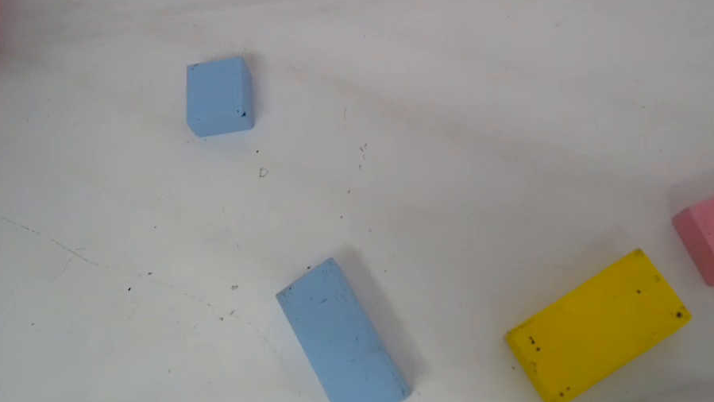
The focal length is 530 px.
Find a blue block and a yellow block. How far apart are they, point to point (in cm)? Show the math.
Blue block: pixel (361, 379), depth ≈ 20.9 cm
Yellow block: pixel (615, 316), depth ≈ 20.1 cm
Gap in the image plane ≈ 9.9 cm
Depth gap = 20.9 - 20.1 = 0.8 cm
Total distance = √(gap in the image plane² + depth gap²) = √(9.9² + 0.8²) = 9.9 cm
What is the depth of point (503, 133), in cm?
24.6
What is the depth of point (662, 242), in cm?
22.1
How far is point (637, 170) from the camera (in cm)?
23.2
